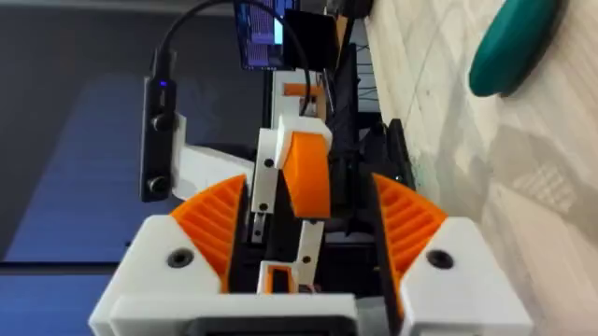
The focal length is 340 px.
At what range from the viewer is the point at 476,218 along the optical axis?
12.03 inches

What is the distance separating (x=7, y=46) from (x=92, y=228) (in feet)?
5.255

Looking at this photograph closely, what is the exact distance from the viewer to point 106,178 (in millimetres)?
2140

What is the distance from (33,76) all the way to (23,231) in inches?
44.21

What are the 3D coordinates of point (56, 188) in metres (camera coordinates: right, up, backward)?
(-1.506, -0.152, -2.084)

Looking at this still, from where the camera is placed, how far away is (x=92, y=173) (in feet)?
7.039

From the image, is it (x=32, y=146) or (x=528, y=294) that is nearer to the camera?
(x=528, y=294)

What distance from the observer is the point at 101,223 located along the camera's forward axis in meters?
2.026

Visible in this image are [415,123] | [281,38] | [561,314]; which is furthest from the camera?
[281,38]

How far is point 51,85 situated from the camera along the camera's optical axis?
7.805 feet

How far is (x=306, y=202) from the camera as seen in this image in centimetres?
19.7

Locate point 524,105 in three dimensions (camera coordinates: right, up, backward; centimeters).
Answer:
(16.1, 4.2, -24.8)

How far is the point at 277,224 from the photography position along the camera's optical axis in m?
0.297

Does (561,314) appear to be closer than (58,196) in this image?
Yes

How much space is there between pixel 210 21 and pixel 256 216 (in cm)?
287.2

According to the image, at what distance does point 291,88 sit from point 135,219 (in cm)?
122.5

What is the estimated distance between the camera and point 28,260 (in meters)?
1.913

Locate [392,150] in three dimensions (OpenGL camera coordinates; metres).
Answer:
(0.128, 0.018, -0.489)

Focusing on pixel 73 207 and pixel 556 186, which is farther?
pixel 73 207

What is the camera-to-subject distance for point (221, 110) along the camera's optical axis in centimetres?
247.0

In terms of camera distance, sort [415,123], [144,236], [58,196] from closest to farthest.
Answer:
[144,236] → [415,123] → [58,196]

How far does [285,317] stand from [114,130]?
2.545 meters

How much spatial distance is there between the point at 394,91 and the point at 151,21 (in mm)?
2800
